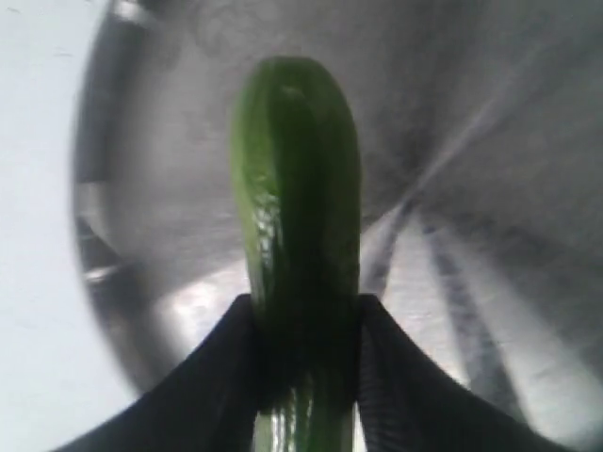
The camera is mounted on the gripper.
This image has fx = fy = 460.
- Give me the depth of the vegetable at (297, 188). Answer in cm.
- About 9.4 centimeters
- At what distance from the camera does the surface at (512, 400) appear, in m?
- About 0.163 meters
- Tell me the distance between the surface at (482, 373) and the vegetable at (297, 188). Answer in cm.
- About 11.3 centimeters
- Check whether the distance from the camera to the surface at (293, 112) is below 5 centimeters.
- No
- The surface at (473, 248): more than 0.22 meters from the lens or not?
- No
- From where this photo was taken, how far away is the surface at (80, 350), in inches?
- About 8.1 inches
